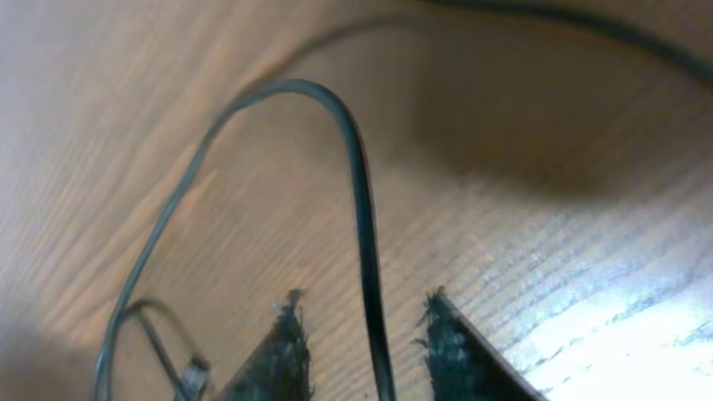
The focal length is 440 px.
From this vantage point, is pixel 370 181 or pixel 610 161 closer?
pixel 610 161

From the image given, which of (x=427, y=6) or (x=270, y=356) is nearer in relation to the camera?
(x=270, y=356)

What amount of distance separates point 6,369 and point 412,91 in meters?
0.405

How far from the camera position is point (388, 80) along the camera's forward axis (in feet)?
0.580

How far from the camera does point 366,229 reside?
189 mm

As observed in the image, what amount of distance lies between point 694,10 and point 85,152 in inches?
12.29

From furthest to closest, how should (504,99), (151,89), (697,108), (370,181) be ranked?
1. (151,89)
2. (370,181)
3. (504,99)
4. (697,108)

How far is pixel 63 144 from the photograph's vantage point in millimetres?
288

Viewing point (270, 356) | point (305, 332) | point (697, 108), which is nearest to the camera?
point (270, 356)

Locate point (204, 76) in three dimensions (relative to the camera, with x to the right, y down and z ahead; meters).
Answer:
(-0.077, -0.063, 0.222)

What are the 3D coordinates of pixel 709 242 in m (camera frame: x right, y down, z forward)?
(0.108, 0.013, 0.134)

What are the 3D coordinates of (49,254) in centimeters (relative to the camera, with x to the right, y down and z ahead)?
(-21.8, 3.9, 31.1)

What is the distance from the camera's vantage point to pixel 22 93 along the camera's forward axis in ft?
0.999

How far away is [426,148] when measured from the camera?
17.3cm

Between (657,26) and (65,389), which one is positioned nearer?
(657,26)

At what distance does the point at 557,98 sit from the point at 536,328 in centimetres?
8.2

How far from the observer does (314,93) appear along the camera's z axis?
0.193 meters

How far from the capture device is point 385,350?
19.2cm

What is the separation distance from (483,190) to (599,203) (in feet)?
0.125

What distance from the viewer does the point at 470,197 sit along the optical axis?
6.58 inches

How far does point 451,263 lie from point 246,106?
12.0 cm

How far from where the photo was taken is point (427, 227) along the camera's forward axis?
17.6cm

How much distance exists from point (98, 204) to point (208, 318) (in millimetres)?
109
